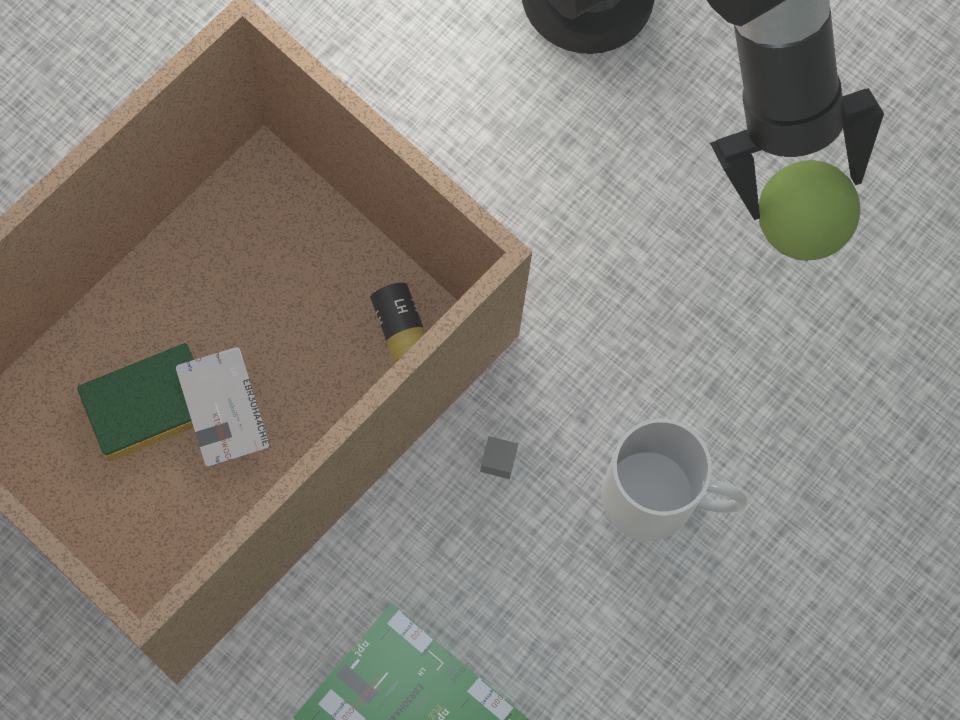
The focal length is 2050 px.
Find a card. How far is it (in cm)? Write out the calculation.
Location: (222, 406)
Opposite edges: (207, 356), (237, 456)
Size in the image = sqrt((237 - 207)**2 + (456 - 356)**2) = 104 px
Real size ~ 8.5 cm
Distance = focal length * real size / size in the image = 2050 * 8.5 / 104 = 167.5 cm
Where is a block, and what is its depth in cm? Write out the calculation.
Location: (499, 457)
Opposite edges: (494, 475), (503, 440)
Size in the image = sqrt((503 - 494)**2 + (475 - 440)**2) = 36 px
Real size ~ 2.9 cm
Distance = focal length * real size / size in the image = 2050 * 2.9 / 36 = 165.1 cm
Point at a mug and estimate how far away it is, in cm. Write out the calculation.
Location: (662, 481)
Opposite edges: (646, 421), (683, 524)
Size in the image = sqrt((683 - 646)**2 + (524 - 421)**2) = 109 px
Real size ~ 8.5 cm
Distance = focal length * real size / size in the image = 2050 * 8.5 / 109 = 159.9 cm
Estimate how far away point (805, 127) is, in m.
1.48
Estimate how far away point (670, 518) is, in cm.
158.6
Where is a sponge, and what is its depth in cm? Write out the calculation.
Location: (138, 403)
Opposite edges: (91, 424), (181, 388)
Size in the image = sqrt((181 - 91)**2 + (424 - 388)**2) = 97 px
Real size ~ 7.8 cm
Distance = focal length * real size / size in the image = 2050 * 7.8 / 97 = 164.8 cm
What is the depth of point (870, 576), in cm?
167.0
